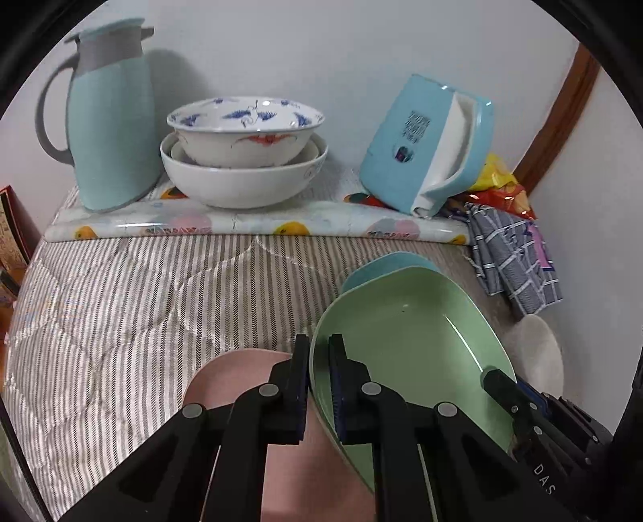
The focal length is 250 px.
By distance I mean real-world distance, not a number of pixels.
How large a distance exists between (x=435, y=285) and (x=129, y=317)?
0.25m

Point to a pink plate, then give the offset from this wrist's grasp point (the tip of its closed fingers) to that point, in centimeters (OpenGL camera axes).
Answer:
(240, 373), offset (-5.4, -3.2, -2.9)

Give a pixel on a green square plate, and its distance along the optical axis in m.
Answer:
(406,345), 0.154 m

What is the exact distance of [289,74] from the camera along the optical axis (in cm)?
26.2

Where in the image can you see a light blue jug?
(112, 120)

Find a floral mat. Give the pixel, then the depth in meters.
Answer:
(257, 223), 0.241 meters

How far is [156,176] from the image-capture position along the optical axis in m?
0.26

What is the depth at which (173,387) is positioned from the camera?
15.3 centimetres

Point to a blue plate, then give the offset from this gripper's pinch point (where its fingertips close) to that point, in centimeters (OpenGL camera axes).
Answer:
[385,264], offset (6.7, 4.8, -10.8)

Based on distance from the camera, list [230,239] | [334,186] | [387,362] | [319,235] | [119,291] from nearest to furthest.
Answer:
[387,362] < [119,291] < [230,239] < [319,235] < [334,186]

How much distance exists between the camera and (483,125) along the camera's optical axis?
18.2cm

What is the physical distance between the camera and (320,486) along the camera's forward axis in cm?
13.1

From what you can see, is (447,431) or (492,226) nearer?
(447,431)

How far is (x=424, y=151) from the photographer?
25.8 cm

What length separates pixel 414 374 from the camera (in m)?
0.14

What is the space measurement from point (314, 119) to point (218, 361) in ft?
0.89

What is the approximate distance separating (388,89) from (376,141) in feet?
0.37

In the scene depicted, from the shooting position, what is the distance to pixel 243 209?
0.25 metres

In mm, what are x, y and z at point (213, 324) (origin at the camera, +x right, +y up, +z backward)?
(-87, -38, -190)

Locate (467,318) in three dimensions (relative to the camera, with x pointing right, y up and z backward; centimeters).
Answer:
(11.1, -3.0, -15.7)

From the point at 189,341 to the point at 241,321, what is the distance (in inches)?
1.92

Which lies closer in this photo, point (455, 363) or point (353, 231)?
point (455, 363)
